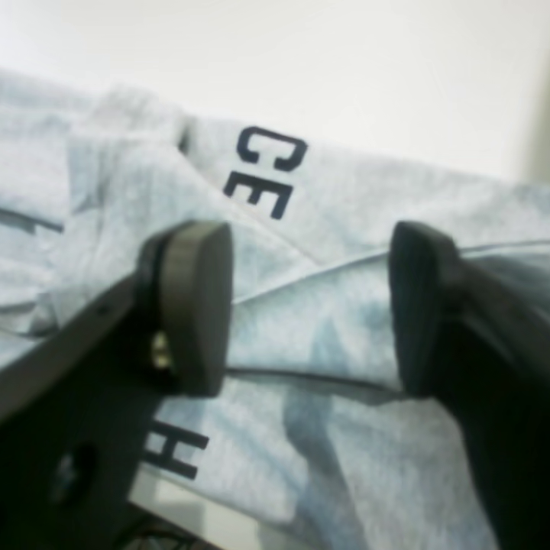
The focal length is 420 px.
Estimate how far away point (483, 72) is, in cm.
19.6
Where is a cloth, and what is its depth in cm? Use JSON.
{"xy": [1, 178], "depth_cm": 24.4}
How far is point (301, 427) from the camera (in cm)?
19.3
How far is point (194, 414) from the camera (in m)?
0.206
